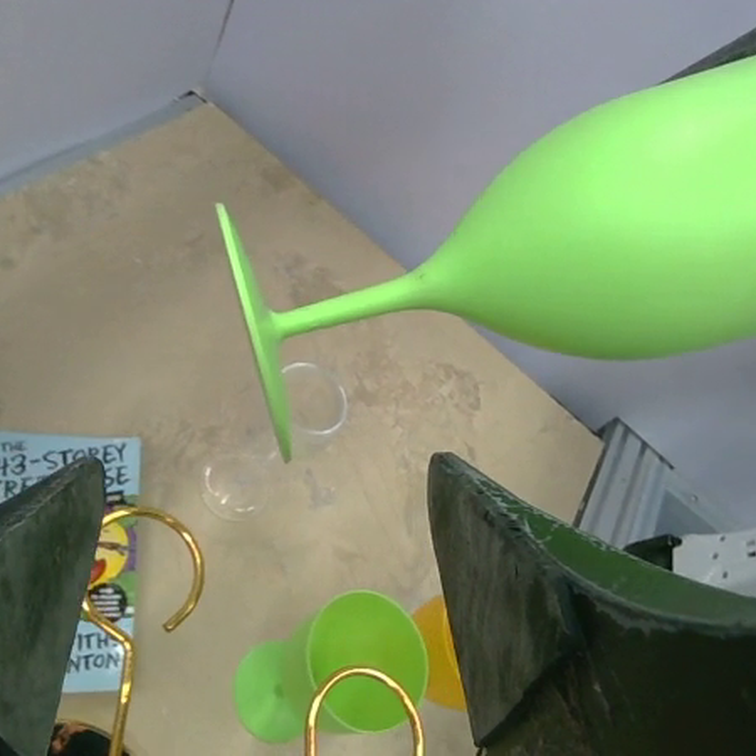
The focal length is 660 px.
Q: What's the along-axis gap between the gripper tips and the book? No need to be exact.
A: 213 mm
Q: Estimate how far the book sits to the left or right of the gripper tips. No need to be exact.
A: 222 mm left
